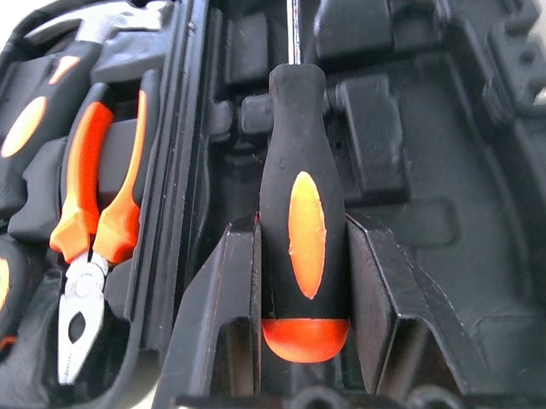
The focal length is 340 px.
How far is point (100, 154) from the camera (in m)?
0.171
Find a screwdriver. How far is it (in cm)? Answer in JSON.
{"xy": [301, 213], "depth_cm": 7.7}
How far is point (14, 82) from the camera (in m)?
0.209
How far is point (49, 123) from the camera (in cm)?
18.0
